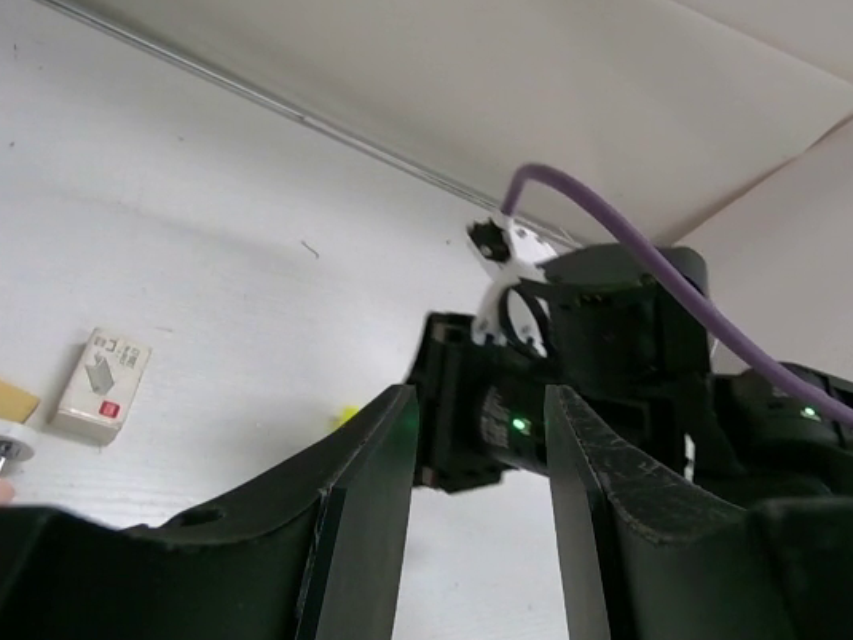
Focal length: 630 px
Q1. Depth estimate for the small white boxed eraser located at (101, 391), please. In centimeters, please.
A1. It's 32.1 centimeters away.

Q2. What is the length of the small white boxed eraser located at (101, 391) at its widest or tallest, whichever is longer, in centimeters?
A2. It measures roughly 5.8 centimeters.

